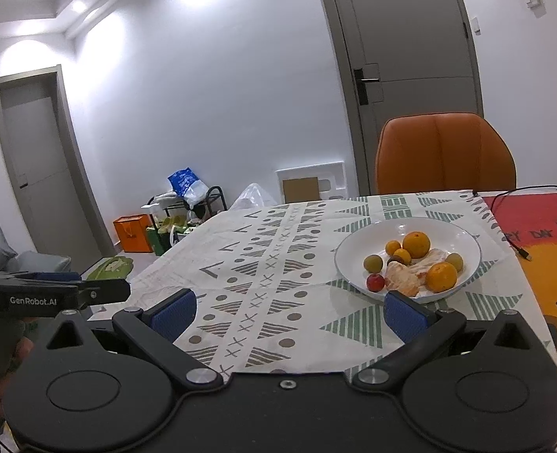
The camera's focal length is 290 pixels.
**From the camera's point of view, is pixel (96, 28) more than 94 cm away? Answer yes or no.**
Yes

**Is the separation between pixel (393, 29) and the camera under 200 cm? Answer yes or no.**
Yes

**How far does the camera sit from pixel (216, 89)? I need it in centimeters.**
185.0 cm

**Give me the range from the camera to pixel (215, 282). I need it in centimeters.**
47.6 cm

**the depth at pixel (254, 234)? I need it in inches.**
24.6 in

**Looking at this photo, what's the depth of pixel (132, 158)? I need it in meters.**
2.312 m

